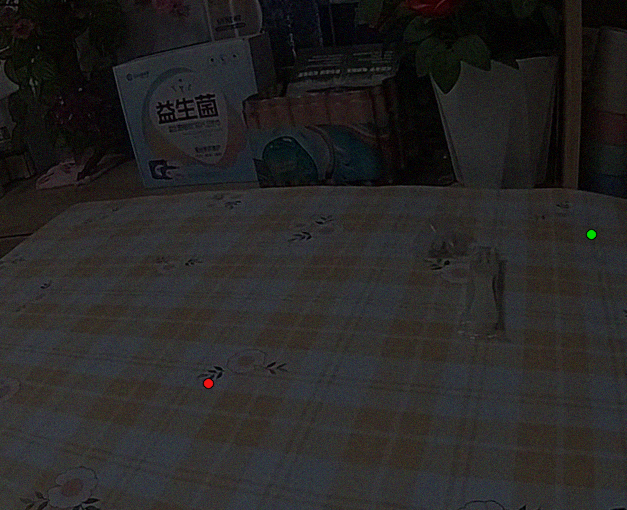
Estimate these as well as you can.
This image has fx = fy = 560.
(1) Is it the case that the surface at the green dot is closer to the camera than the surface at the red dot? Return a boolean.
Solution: False
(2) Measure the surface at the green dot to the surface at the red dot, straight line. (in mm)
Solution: approx 411 millimeters
